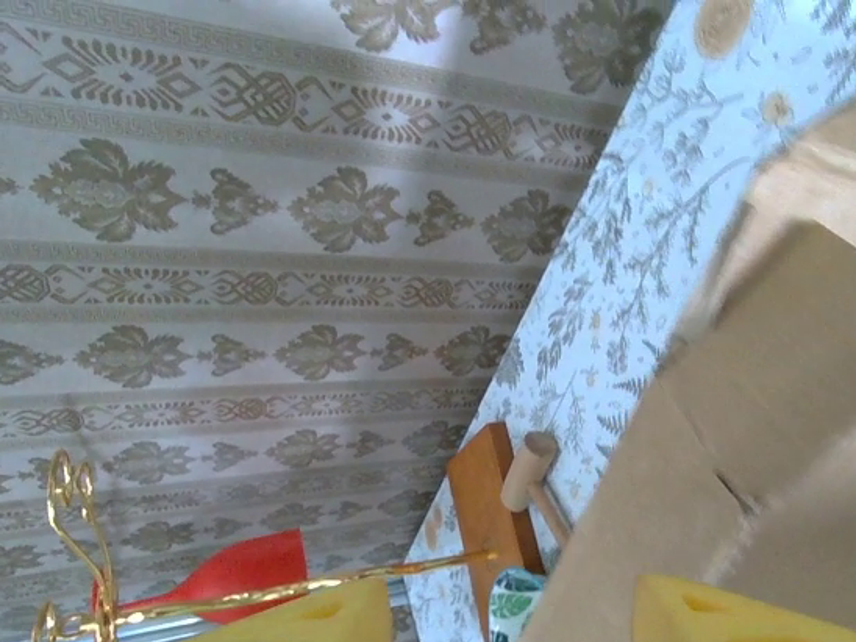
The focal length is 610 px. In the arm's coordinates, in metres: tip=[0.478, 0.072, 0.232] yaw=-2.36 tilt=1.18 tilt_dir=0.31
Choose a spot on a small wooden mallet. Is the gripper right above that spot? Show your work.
Small wooden mallet: pixel (531, 474)
Where the gripper would land: right of the picture
Error right in the picture ≈ -0.342 m
Error up in the picture ≈ -0.044 m
Picture right, in the arm's axes = (cos(yaw), sin(yaw)) = (cos(-2.36), sin(-2.36)) = (-0.710, -0.704)
Picture up, in the arm's axes = (-sin(yaw), cos(yaw)) = (0.704, -0.710)
Move = error right × picture right + error up × picture up = -0.342 × (-0.710, -0.704) + (-0.044) × (0.704, -0.710) = (0.212, 0.272) m
New position = tip + move = (0.478, 0.072) + (0.212, 0.272) = (0.690, 0.344) m
Distance to move = √(0.212² + 0.272²) = 0.345 m
Lined up (within 0.02 m)? 0.345 ≥ 0.02, so no
